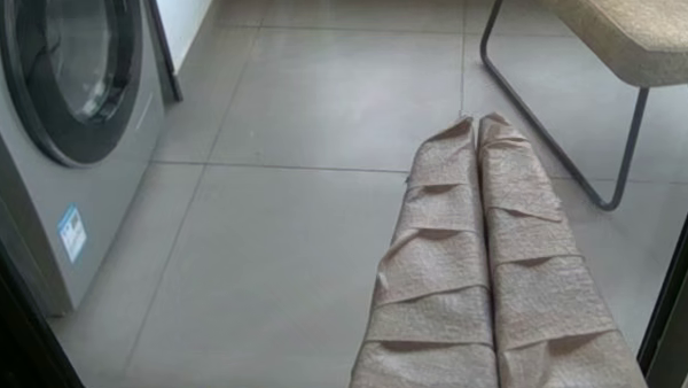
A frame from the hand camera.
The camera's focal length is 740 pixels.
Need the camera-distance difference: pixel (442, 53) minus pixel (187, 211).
0.23 meters

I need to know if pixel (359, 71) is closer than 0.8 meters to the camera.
Nope

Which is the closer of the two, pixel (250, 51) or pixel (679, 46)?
Pixel (679, 46)

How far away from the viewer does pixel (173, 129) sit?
1.61 meters

